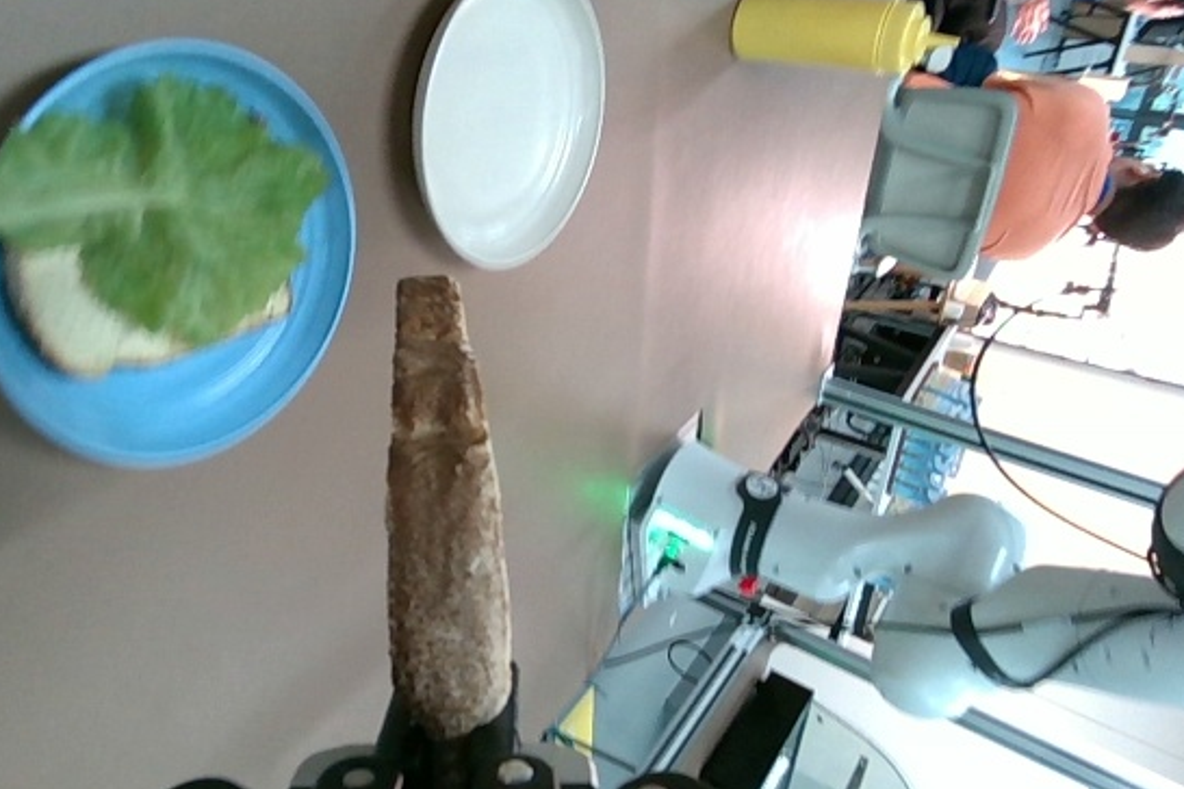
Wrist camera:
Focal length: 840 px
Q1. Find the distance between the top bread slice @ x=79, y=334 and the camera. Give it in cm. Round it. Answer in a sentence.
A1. The top bread slice @ x=79, y=334 lies at roughly 38 centimeters from the camera.

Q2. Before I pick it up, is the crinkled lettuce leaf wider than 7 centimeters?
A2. Yes.

